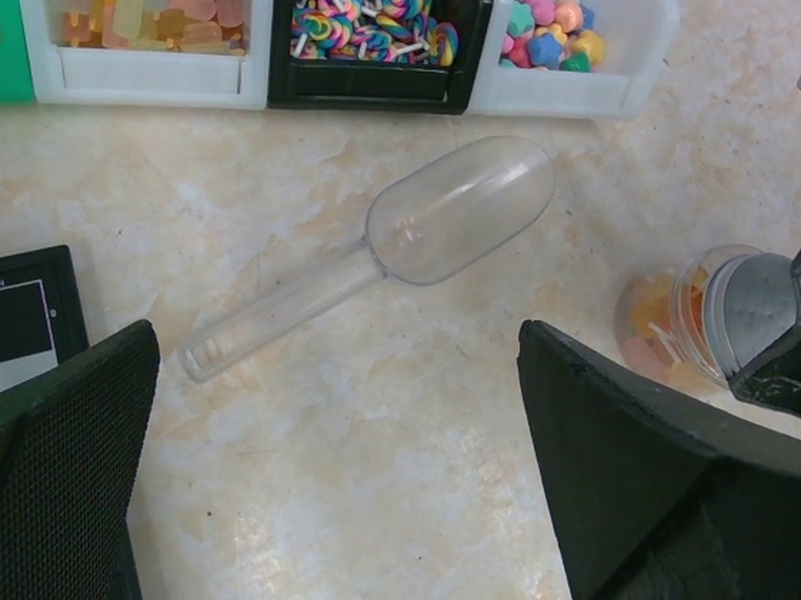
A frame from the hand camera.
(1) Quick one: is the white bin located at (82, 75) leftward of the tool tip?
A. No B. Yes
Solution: B
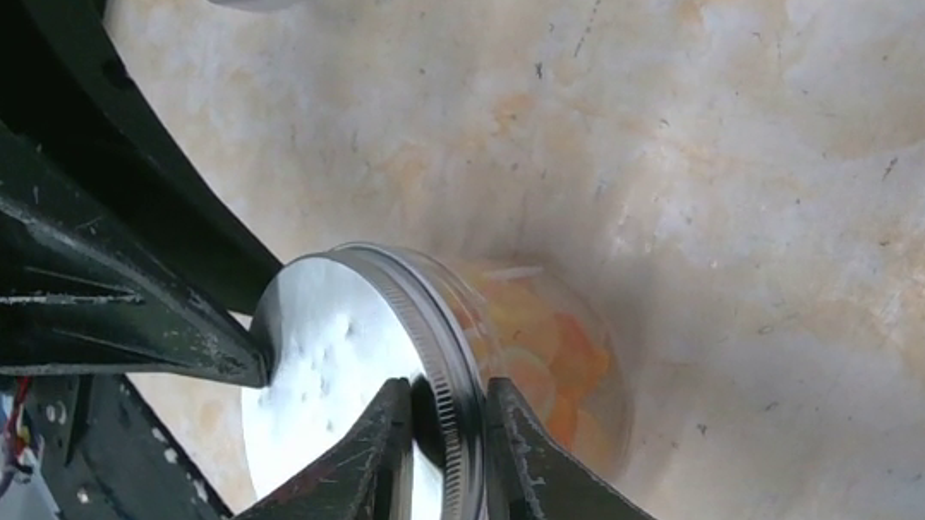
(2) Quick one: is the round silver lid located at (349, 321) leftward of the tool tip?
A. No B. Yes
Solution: B
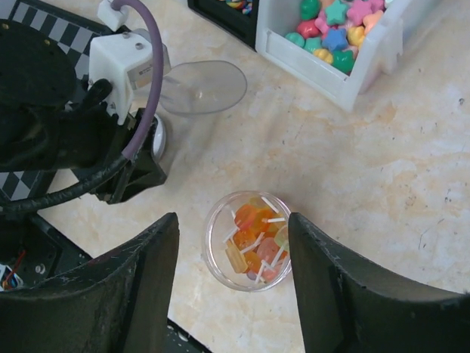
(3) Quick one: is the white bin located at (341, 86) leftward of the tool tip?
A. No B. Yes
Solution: A
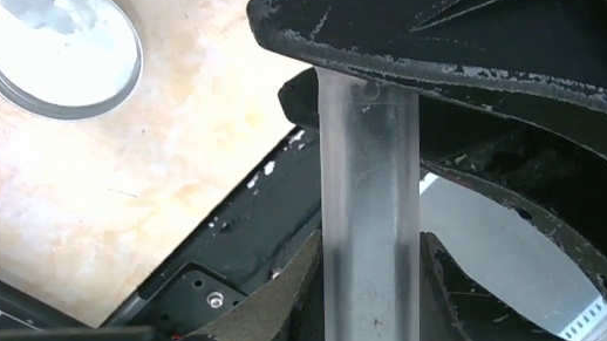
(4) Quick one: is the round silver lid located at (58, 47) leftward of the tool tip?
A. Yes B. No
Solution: A
